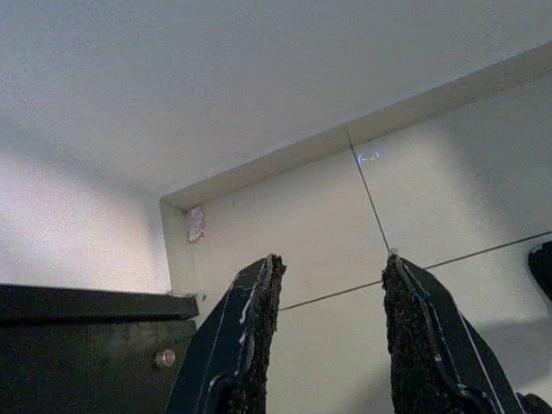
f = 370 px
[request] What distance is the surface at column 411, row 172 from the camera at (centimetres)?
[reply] approx. 72.3cm
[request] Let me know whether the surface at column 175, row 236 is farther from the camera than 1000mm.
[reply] nope
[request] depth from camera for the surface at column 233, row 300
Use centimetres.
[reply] approx. 8.6cm
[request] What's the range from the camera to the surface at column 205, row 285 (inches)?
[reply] approx. 32.1in
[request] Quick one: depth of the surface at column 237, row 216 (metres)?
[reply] approx. 0.835m
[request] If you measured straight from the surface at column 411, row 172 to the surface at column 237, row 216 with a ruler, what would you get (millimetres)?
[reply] approx. 384mm
